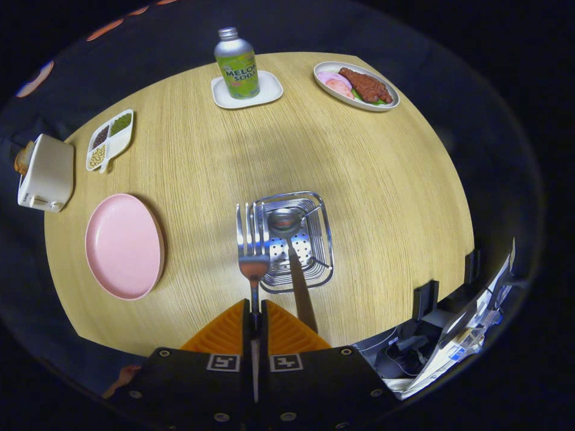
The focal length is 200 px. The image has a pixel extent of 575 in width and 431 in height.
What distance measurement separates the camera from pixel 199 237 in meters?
0.27

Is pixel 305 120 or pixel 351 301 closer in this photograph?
pixel 351 301

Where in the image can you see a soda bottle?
(238, 63)

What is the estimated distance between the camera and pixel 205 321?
25.5 cm

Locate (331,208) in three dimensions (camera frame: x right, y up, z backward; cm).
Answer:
(6.6, 1.3, -28.8)

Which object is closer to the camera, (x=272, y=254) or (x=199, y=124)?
(x=272, y=254)

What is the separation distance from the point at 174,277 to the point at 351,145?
385 mm

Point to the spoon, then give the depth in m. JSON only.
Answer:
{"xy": [287, 225], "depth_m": 0.270}

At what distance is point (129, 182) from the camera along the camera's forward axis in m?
0.28

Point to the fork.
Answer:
[252, 243]

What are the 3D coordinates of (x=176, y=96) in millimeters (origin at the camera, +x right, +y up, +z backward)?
(-234, 322, -314)

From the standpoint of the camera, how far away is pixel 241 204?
11.12 inches

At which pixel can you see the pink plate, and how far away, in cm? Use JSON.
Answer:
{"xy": [124, 245], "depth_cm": 25.6}

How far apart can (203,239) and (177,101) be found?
0.35 m

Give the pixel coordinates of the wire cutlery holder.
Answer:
(323, 230)

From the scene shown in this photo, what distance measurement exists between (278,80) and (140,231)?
421 millimetres

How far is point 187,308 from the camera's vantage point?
25.7cm

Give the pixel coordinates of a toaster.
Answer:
(45,173)

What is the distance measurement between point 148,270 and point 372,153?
1.442 ft

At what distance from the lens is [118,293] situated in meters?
0.23

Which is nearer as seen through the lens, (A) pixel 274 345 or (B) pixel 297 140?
(A) pixel 274 345

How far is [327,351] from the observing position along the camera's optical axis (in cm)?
6.6

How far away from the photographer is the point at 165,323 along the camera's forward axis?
0.821ft
